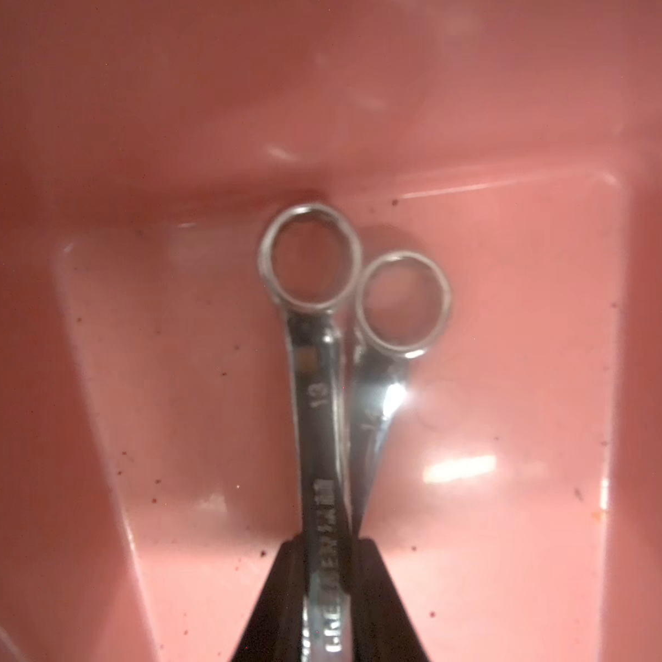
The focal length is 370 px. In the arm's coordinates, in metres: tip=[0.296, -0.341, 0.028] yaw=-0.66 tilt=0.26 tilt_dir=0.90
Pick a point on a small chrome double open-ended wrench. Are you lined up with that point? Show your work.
Small chrome double open-ended wrench: at (336, 444)
Where the gripper would land: (332, 544)
Error right in the picture ≈ 0.001 m
Error up in the picture ≈ 0.026 m
Picture right, in the arm's axes = (cos(yaw), sin(yaw)) = (cos(-0.66), sin(-0.66)) = (0.790, -0.613)
Picture up, in the arm's axes = (-sin(yaw), cos(yaw)) = (0.613, 0.790)
Move = error right · picture right + error up · picture up = 0.001 · (0.790, -0.613) + 0.026 · (0.613, 0.790) = (0.017, 0.020) m
Goal = tip + move = (0.296, -0.341) + (0.017, 0.020) = (0.313, -0.321) m
Length of the move = √(0.017² + 0.020²) = 0.026 m
Lined up (within 0.02 m)? 0.026 ≥ 0.02, so no
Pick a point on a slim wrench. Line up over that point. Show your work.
Slim wrench: at (314, 334)
Where the gripper would land: (332, 544)
Error right in the picture ≈ -0.004 m
Error up in the picture ≈ 0.051 m
Picture right, in the arm's axes = (cos(yaw), sin(yaw)) = (cos(-0.66), sin(-0.66)) = (0.790, -0.613)
Picture up, in the arm's axes = (-sin(yaw), cos(yaw)) = (0.613, 0.790)
Move = error right · picture right + error up · picture up = -0.004 · (0.790, -0.613) + 0.051 · (0.613, 0.790) = (0.028, 0.043) m
Goal = tip + move = (0.296, -0.341) + (0.028, 0.043) = (0.324, -0.298) m
Length of the move = √(0.028² + 0.043²) = 0.051 m
Lined up to begin with (within 0.02 m)? 0.051 ≥ 0.02, so no
